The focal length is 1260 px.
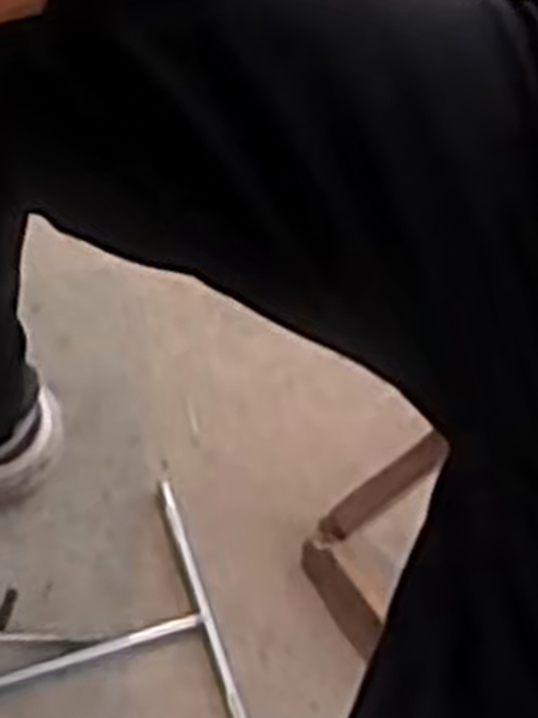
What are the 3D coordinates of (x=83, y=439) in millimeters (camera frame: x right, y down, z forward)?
(-133, 58, 900)

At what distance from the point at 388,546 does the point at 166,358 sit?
20.9 centimetres

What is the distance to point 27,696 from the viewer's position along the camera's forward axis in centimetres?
82.0

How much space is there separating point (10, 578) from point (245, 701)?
0.572 feet

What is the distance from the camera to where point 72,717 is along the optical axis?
82.0 cm

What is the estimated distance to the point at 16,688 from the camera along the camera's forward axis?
82.1 cm

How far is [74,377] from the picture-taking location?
91.5cm

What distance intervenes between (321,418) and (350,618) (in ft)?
0.468

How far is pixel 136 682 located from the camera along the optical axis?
2.741 ft

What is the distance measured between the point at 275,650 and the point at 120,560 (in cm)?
11.9

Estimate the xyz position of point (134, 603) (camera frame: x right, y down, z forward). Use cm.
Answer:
(-9.1, 16.4, 85.5)

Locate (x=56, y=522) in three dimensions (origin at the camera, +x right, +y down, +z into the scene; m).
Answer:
(-0.147, 0.113, 0.869)

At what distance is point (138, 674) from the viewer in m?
0.837

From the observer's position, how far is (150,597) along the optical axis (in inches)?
33.81

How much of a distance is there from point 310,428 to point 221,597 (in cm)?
14.2

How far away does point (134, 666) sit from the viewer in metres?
0.838

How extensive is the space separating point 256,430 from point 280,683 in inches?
7.00

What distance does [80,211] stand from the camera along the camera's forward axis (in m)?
0.554
